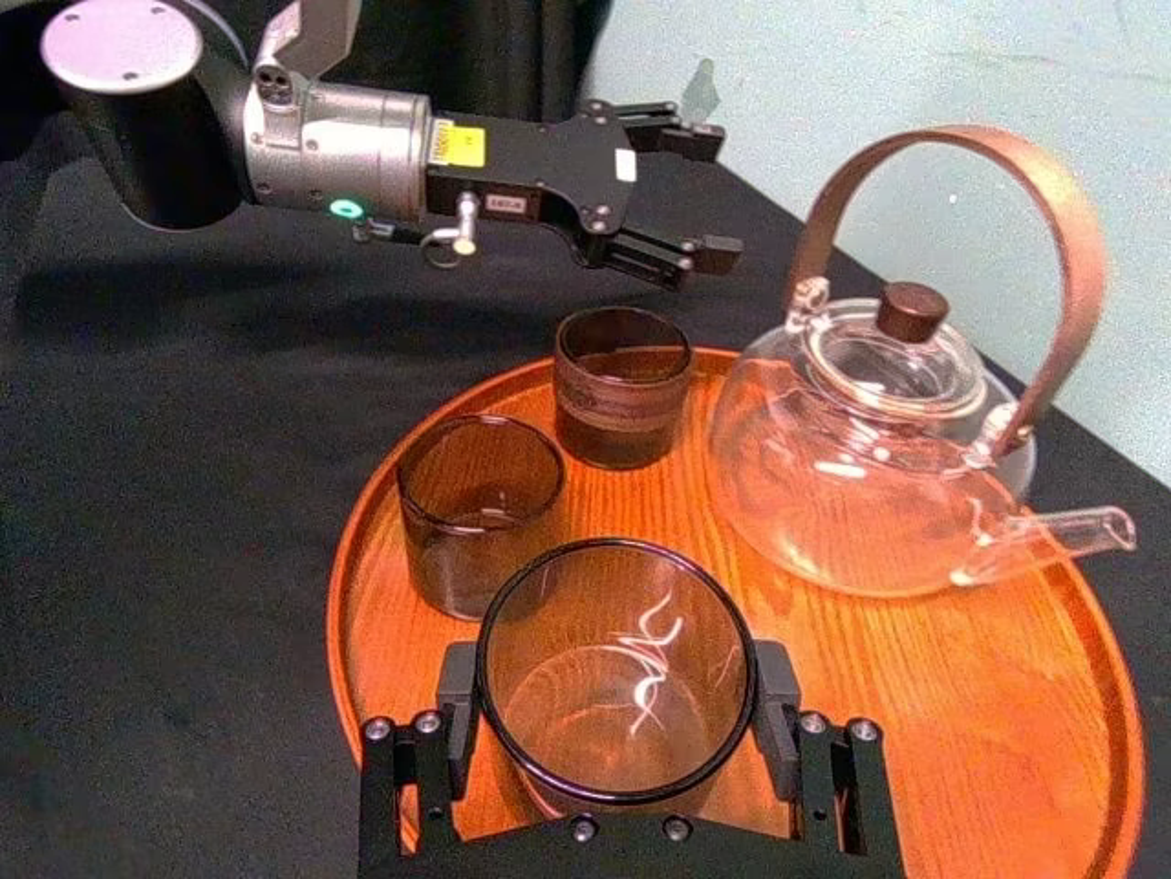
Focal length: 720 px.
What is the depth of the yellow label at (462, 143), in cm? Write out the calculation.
Real size ≈ 2.3 cm
Opposite edges: (435, 141), (486, 145)
Size in pixels = √((486 − 435)² + (145 − 141)²) = 51 px
Distance = focal length × real size ÷ size in pixels = 720 × 2.3 ÷ 51 = 32.5 cm
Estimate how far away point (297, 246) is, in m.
0.542
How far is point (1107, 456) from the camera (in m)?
0.422
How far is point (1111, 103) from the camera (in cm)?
40.1
